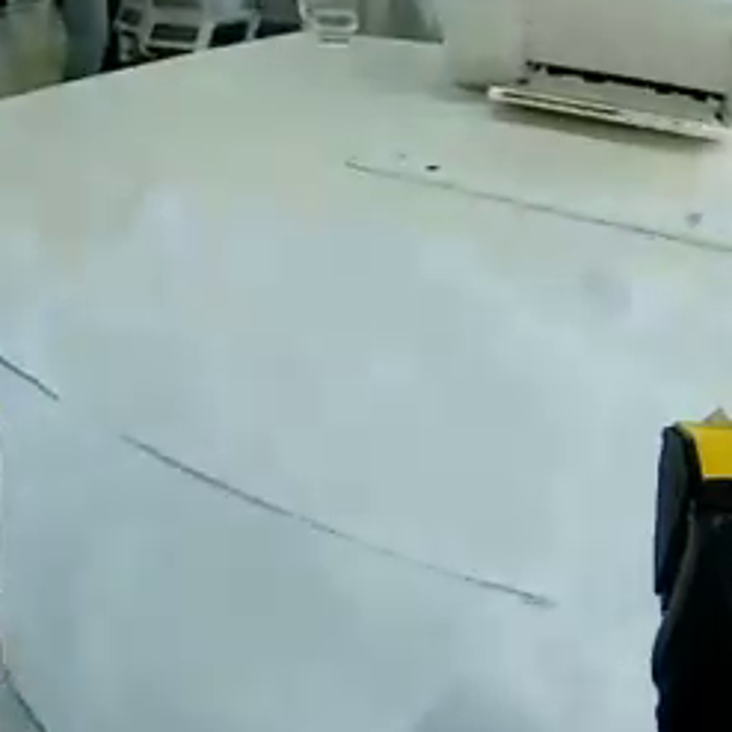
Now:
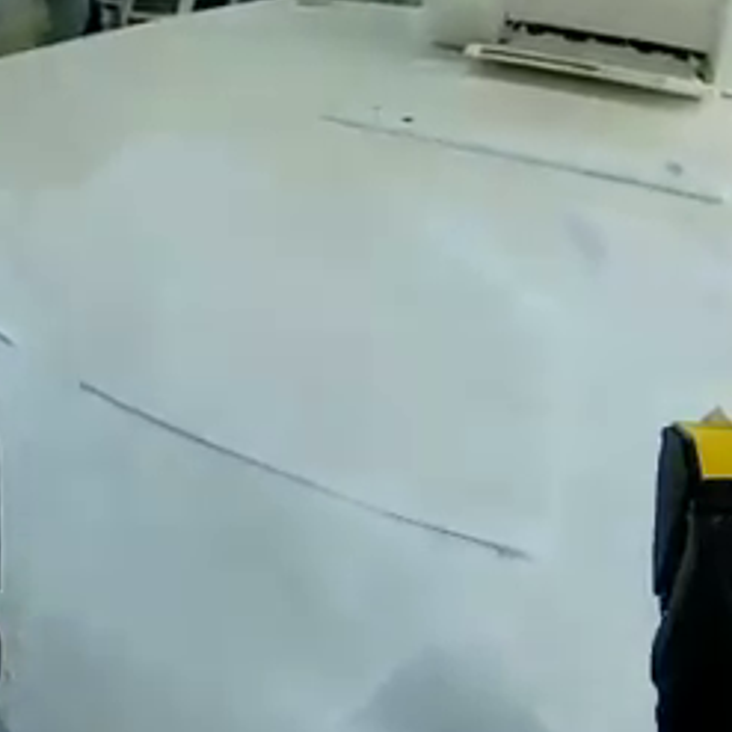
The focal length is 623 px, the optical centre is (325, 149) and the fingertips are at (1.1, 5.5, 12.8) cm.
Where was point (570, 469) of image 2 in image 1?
[585, 519]
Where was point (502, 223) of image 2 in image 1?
[526, 275]
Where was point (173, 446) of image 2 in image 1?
[211, 498]
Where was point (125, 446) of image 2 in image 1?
[166, 497]
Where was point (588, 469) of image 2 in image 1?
[604, 517]
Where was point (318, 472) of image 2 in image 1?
[344, 520]
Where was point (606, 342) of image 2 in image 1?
[625, 393]
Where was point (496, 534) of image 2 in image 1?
[516, 581]
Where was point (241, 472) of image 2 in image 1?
[274, 523]
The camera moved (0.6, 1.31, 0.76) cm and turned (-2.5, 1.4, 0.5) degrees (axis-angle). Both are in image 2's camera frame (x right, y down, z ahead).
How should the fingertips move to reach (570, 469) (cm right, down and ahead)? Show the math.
Same point in image 1: (585, 519)
Lens distortion: too large to triangulate
Depth ≈ 15.6 cm
Right of the camera ≈ 7.2 cm
Down from the camera ≈ 9.5 cm
From the fingertips = (right, down, depth) - fingertips = (7.2, 9.5, 15.6) - (1.1, 5.5, 12.8) = (6.1, 4.0, 2.8) cm
Between the fingers? no
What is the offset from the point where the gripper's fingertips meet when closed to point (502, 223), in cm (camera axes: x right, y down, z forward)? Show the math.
Same point in image 1: (526, 275)
Lens distortion: too large to triangulate
Depth ≈ 30.7 cm
Right of the camera ≈ 9.0 cm
Down from the camera ≈ 3.8 cm
From the fingertips = (right, down, depth) - fingertips = (9.0, 3.8, 30.7) - (1.1, 5.5, 12.8) = (7.9, -1.7, 17.9) cm
Between the fingers? no
